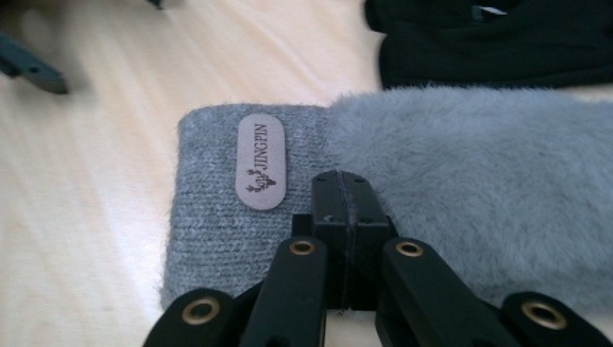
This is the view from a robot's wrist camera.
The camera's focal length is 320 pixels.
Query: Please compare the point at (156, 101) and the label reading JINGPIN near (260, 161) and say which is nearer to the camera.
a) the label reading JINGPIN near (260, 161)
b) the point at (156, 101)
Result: a
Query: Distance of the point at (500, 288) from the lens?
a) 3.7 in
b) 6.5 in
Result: a
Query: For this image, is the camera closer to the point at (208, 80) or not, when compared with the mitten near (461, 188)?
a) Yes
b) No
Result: b
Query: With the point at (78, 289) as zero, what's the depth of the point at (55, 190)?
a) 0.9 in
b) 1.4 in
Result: a
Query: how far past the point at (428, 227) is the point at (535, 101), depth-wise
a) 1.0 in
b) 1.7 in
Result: b
